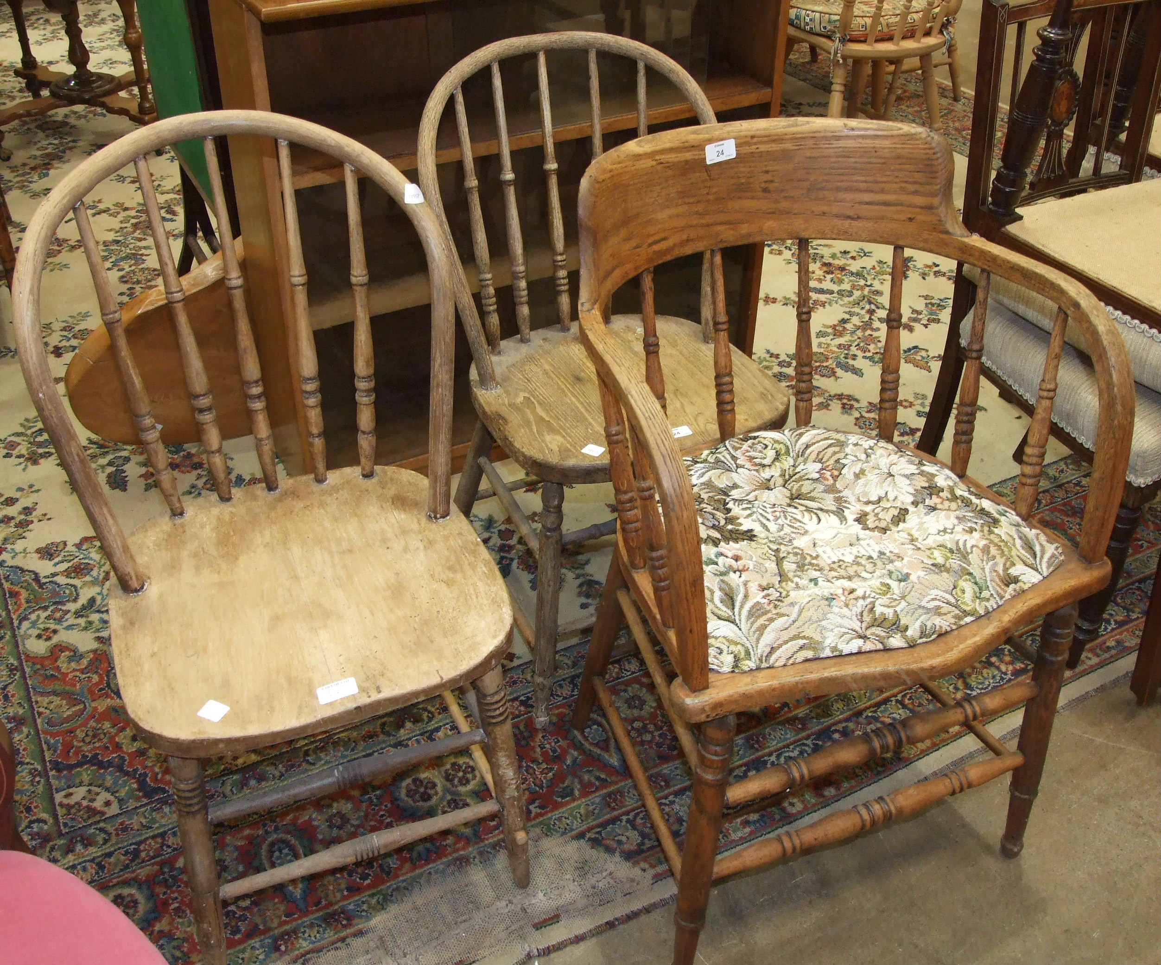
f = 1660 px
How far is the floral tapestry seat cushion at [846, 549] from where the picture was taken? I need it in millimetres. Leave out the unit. 1718
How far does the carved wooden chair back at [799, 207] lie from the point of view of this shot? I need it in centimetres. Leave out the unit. 182.9
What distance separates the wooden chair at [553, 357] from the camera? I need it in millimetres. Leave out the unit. 2064
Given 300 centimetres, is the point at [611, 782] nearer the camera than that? Yes
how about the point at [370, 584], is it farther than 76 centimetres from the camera Yes
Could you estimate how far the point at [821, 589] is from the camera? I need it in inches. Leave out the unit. 65.5
